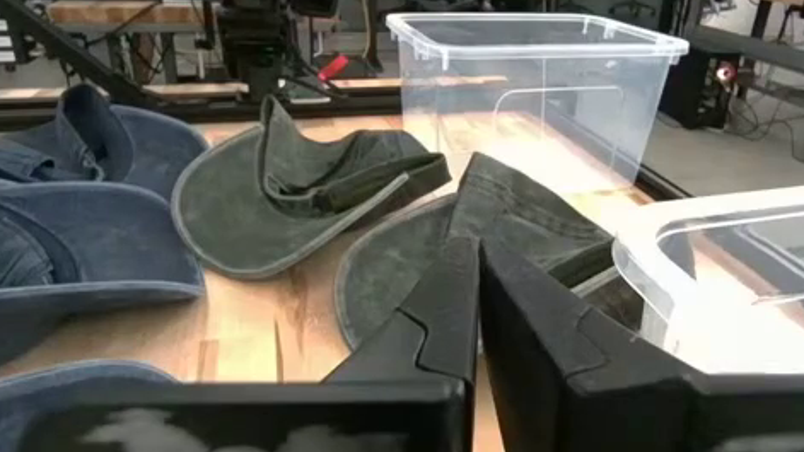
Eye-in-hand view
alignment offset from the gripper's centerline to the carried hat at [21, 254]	Left 0.295 m and down 0.129 m
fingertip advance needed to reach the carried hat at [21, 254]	0.237 m
